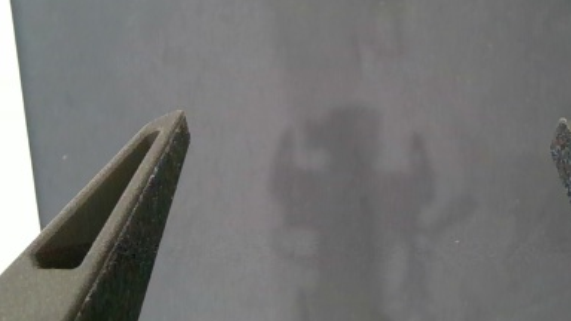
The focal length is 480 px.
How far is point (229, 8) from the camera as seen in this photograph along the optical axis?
0.40 m

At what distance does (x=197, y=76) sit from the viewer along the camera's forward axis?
40.6 cm

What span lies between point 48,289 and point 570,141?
112mm

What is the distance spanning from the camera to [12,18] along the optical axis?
0.41 metres

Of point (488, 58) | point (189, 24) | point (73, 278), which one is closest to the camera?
point (73, 278)

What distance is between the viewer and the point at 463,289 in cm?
40.3

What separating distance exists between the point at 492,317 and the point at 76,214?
0.40 meters

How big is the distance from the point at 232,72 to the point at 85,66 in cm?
12.4

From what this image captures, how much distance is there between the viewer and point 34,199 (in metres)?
0.44

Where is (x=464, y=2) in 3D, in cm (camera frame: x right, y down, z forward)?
(14.5, -12.8, 37.3)

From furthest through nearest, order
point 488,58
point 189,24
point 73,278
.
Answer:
point 189,24 → point 488,58 → point 73,278

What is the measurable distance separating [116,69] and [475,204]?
1.049 ft

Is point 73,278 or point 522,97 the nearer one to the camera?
point 73,278

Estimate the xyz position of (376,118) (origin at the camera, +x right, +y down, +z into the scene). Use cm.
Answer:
(7.6, -3.5, 39.3)

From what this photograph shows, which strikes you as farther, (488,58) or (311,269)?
(311,269)

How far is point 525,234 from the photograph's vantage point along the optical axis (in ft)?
1.28

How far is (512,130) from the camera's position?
381 mm

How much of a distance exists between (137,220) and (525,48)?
37.0 cm

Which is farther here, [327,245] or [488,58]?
[327,245]

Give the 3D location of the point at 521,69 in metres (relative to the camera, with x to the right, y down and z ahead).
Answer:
(0.192, -0.075, 0.374)

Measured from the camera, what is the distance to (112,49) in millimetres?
411

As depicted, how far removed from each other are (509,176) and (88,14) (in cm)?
37.4

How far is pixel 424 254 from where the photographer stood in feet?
1.32
